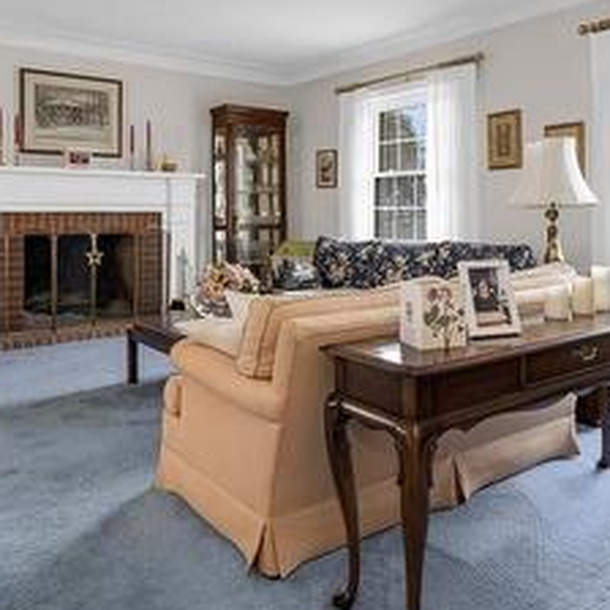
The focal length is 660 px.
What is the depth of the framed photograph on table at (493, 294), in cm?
193.4
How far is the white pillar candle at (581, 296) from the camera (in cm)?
234.0
